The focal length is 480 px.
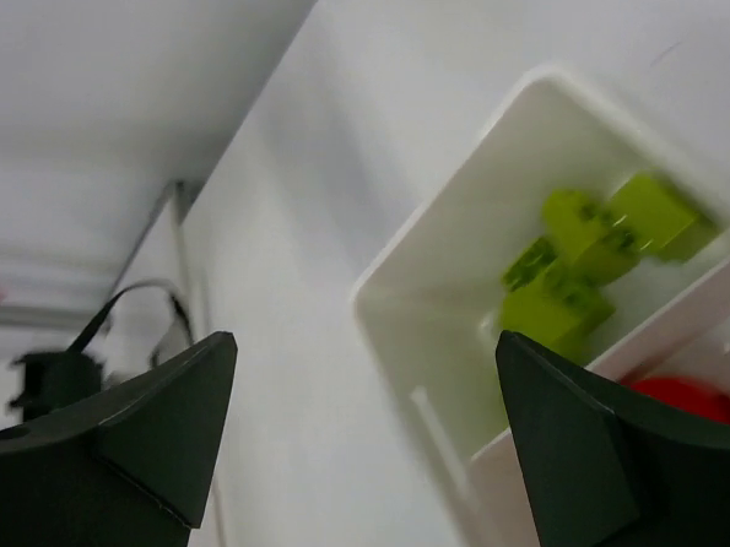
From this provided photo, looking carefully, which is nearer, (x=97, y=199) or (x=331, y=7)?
(x=331, y=7)

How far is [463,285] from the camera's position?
24.8 cm

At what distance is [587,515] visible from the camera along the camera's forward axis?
8.9 cm

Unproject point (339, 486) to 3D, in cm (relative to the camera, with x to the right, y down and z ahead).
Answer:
(-1.9, 15.6, 35.2)

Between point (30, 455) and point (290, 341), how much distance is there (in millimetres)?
371

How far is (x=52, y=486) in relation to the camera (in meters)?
0.063

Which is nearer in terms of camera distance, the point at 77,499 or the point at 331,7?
the point at 77,499

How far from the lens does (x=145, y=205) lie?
77.2 centimetres

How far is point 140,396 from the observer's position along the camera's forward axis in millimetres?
94

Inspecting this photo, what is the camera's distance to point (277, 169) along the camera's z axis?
493 mm

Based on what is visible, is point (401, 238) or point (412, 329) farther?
point (412, 329)

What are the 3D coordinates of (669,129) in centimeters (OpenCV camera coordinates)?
(14.3, -6.8, 22.1)

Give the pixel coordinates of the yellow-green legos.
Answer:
(574, 267)

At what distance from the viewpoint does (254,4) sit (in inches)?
22.17

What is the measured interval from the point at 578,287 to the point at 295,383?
0.265 meters

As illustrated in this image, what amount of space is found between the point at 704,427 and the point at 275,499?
395 millimetres

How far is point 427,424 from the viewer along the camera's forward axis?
0.666ft

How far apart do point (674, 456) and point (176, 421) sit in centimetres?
9.1
